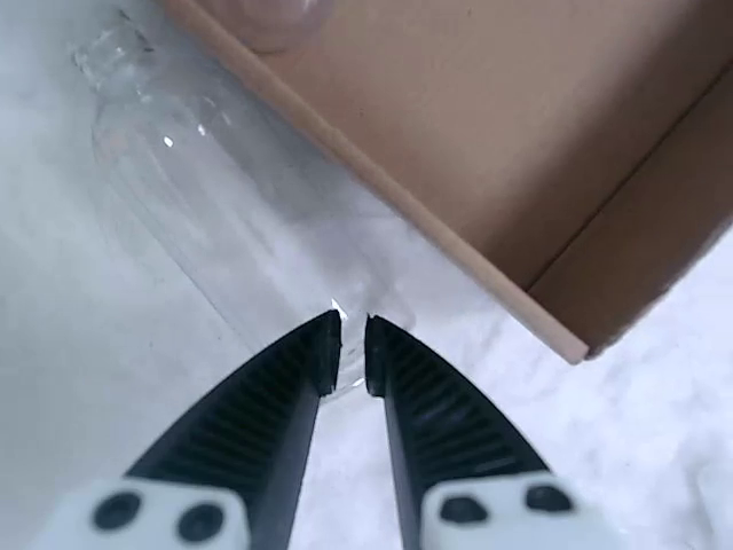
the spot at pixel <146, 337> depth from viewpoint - 6.7 inches.
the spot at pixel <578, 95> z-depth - 6.6 inches.
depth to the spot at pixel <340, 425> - 7.0 inches.
